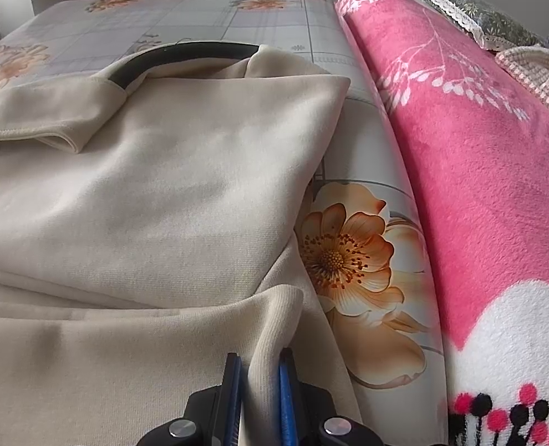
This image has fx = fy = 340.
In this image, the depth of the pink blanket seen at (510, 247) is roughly 16.1 centimeters.
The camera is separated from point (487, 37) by 43.1 centimeters.
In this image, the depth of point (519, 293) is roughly 14.3 centimeters.
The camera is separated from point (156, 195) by 16.2 centimeters.
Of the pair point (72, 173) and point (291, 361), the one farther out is point (72, 173).
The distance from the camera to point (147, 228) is 14.9 centimeters.
